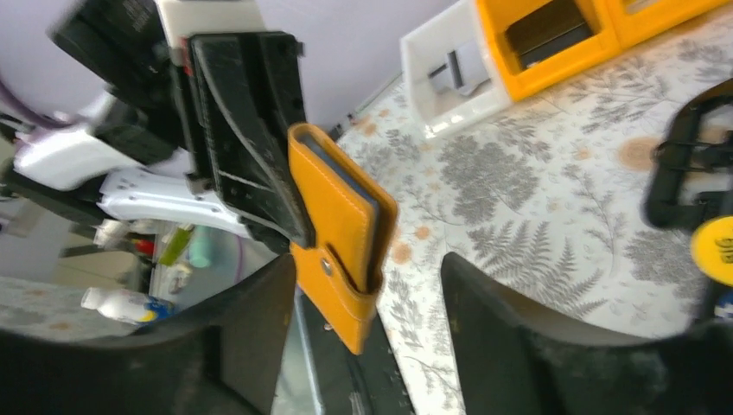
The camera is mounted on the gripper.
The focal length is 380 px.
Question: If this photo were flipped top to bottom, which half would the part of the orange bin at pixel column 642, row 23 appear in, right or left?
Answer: right

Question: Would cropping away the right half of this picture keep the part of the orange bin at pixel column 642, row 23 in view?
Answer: no

